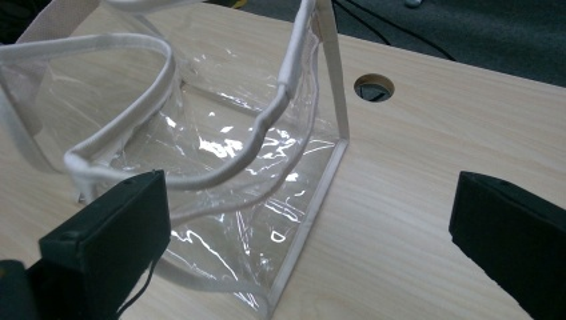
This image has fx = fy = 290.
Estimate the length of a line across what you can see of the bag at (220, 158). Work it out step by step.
Real size ≈ 37.6 cm
Endpoints: (26, 158), (339, 158)
Size in the image = 339 - 26 = 313 px
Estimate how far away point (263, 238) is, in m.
0.28
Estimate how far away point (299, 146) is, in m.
0.33
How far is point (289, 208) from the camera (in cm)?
29.2
